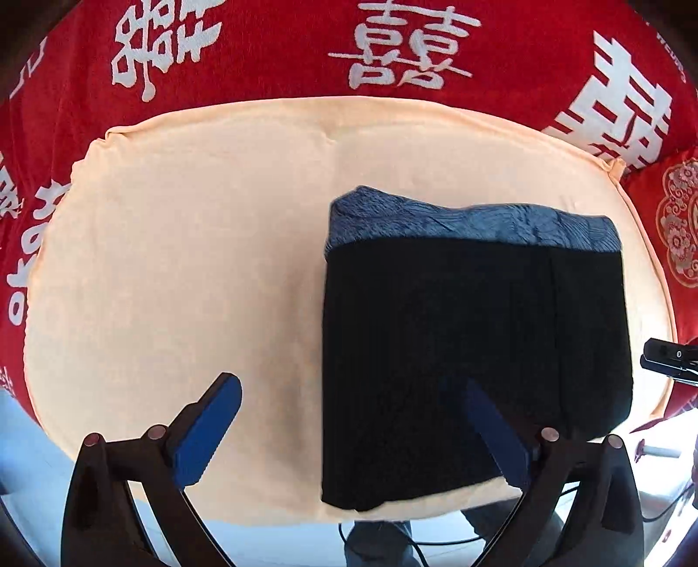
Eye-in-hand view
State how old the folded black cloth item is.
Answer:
Can't tell from the photo
Checking: how far is the cream towel seen at (x=183, y=261) from the black pants seen at (x=470, y=344)? Measure in cm. Number only.
Answer:
25.7
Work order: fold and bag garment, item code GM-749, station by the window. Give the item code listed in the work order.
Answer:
GM-749
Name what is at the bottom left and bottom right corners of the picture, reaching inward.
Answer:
Gripper fingers with blue pads
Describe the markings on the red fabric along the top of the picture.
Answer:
The red fabric has large white Chinese double-happiness characters on it.
